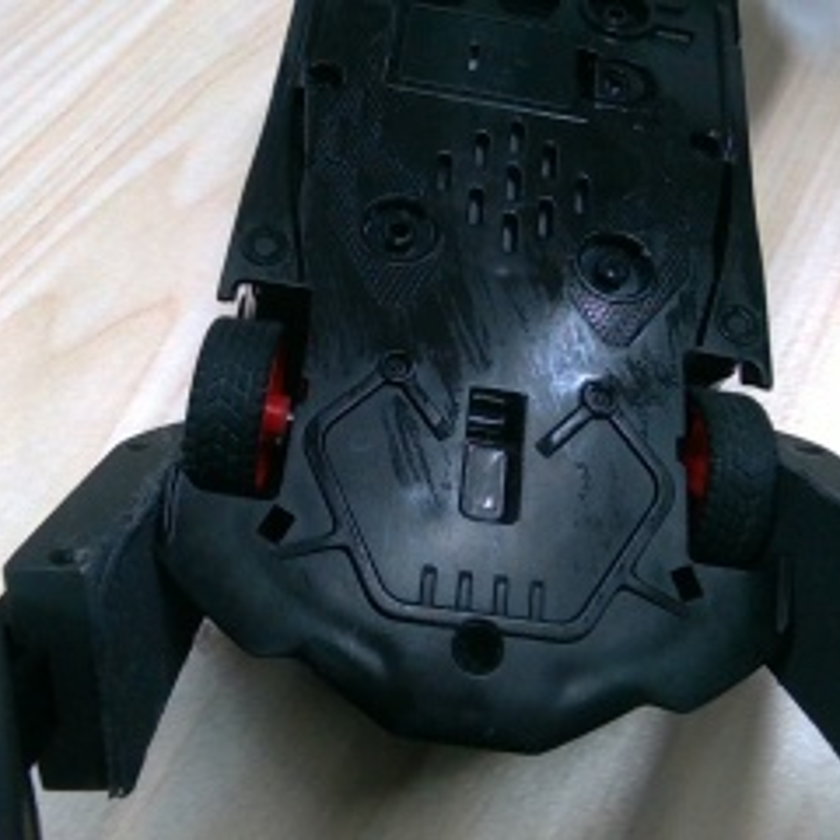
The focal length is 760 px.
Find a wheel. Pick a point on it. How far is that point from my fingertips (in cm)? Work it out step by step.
Where the fingertips would meet: pixel (464, 463), depth ≈ 11.2 cm
Wheel: pixel (239, 418), depth ≈ 7.4 cm
Ahead = object depth - fingertip depth = 7.4 - 11.2 = -3.8 cm
Right of the fingertips ≈ -2.6 cm
Down from the fingertips ≈ -0.7 cm
Straight-line distance = sqrt(ahead^2 + right^2 + down^2) = sqrt((-3.8)^2 + (-2.6)^2 + (-0.7)^2) = 4.7 cm
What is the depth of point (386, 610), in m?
0.069
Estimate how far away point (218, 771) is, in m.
0.099
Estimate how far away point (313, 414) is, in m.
0.076
